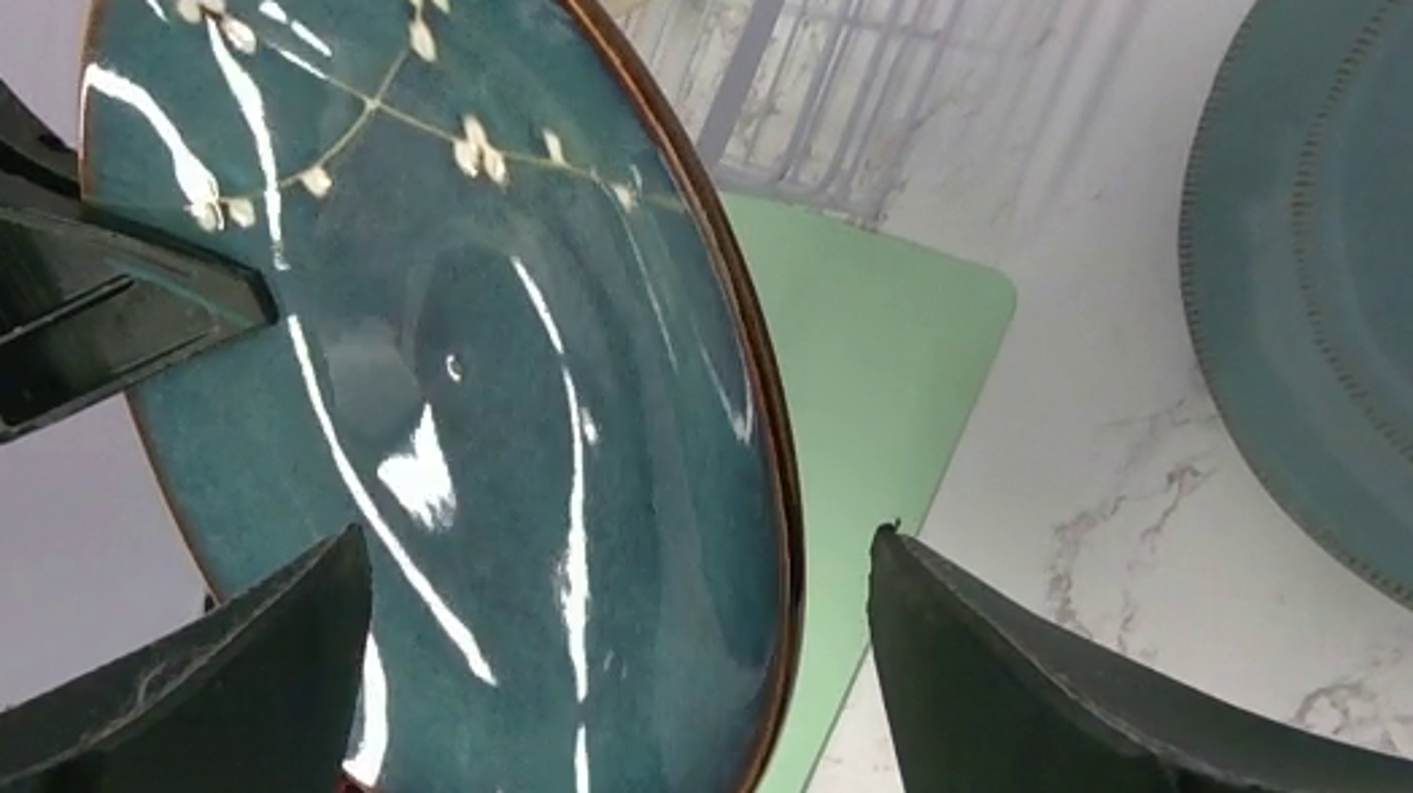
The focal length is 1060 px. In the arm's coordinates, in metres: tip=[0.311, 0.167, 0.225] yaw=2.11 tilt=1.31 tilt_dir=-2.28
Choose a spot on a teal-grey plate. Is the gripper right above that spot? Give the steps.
Teal-grey plate: pixel (357, 90)
Going straight down, the gripper lands at: (718, 569)
Gap right in the image ≈ -0.054 m
Gap up in the image ≈ 0.094 m
Image right, in the arm's axes = (cos(yaw), sin(yaw)) = (cos(2.11), sin(2.11)) = (-0.513, 0.858)
Image up, in the arm's axes = (-sin(yaw), cos(yaw)) = (-0.858, -0.513)
Move = gap right × image right + gap up × image up = -0.054 × (-0.513, 0.858) + 0.094 × (-0.858, -0.513) = (-0.053, -0.095) m
Target = tip + move = (0.311, 0.167) + (-0.053, -0.095) = (0.258, 0.072) m
Length of the move = √((-0.053)² + (-0.095)²) = 0.109 m
Lined up (within 0.02 m)? 0.109 ≥ 0.02, so no
